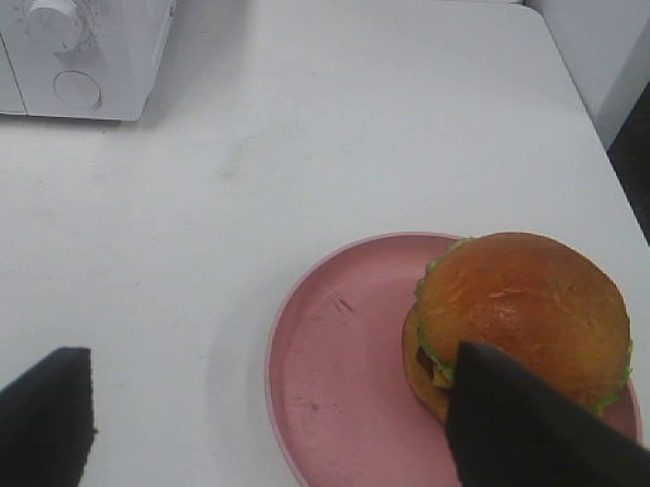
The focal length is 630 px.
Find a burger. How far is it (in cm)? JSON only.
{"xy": [518, 322], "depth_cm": 28.2}
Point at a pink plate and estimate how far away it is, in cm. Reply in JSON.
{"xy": [336, 378], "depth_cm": 37.5}
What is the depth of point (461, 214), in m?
0.48
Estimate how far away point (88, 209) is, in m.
0.47
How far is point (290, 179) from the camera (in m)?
0.50
